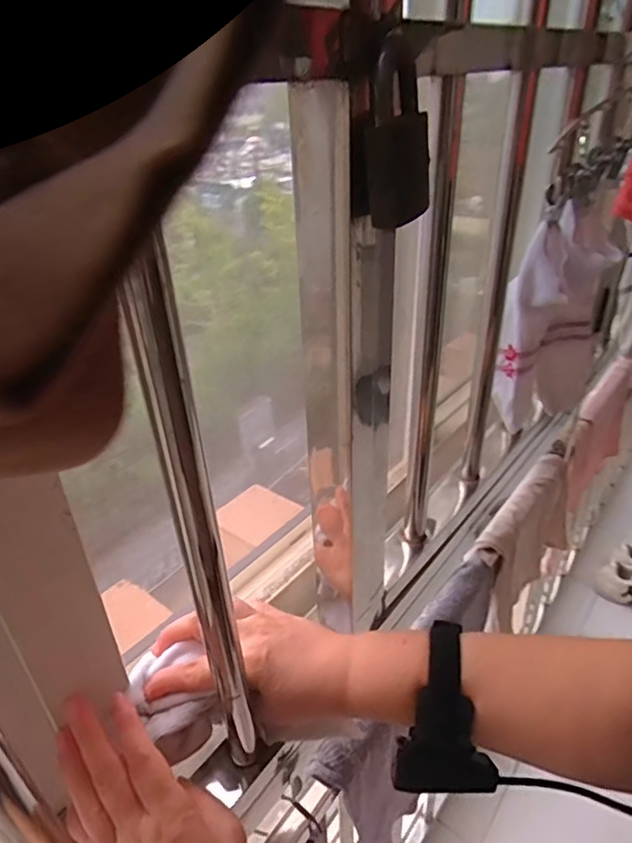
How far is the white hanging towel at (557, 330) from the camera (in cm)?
59.6
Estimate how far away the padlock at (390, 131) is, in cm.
25.8
